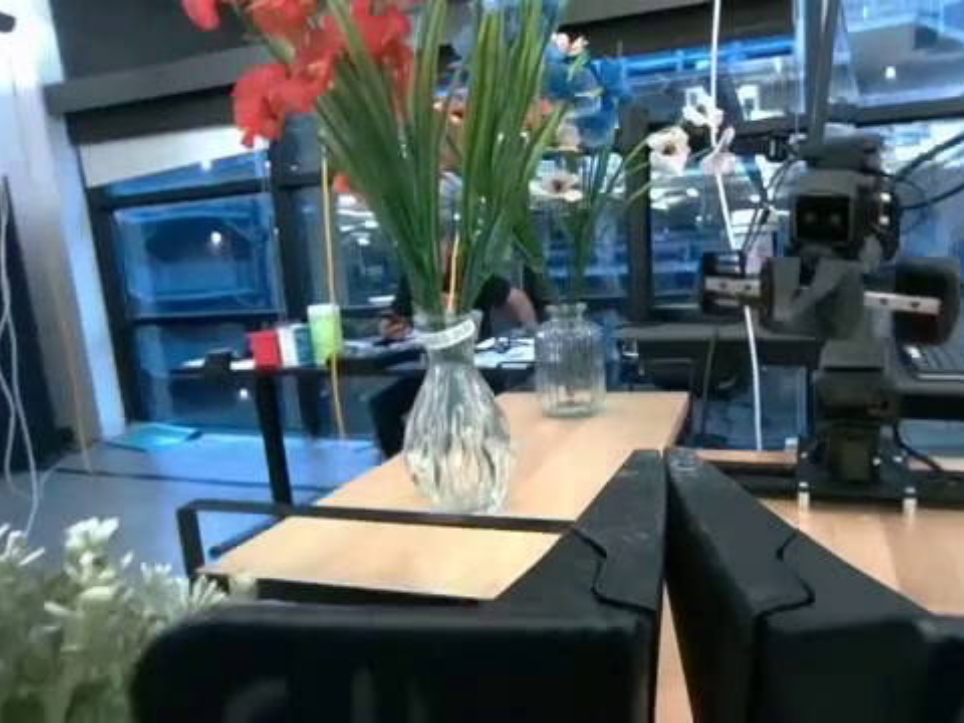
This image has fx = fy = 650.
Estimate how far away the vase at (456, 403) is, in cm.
35.6
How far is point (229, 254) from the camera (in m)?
3.774
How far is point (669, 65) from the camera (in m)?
2.992
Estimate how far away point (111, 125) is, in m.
3.745
